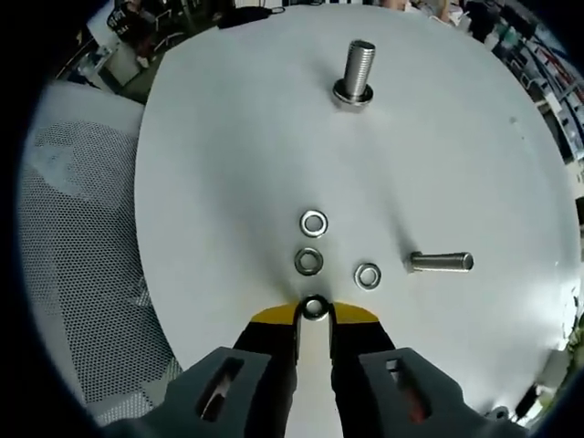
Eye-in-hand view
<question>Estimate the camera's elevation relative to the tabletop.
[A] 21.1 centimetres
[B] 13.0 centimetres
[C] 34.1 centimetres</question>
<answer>B</answer>
